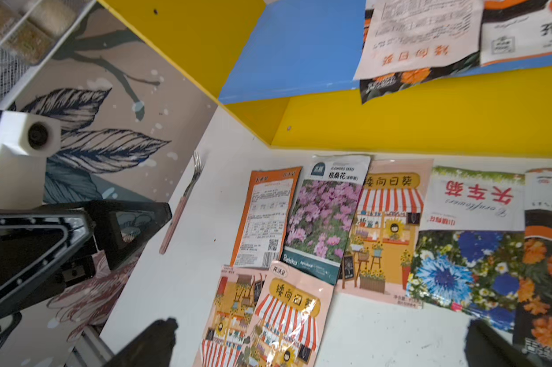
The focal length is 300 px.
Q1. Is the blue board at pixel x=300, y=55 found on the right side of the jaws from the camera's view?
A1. No

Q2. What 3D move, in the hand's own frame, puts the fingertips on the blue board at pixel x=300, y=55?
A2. 0.9 inches left, 1.3 inches up and 13.8 inches forward

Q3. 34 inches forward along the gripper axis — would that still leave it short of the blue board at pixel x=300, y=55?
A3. No

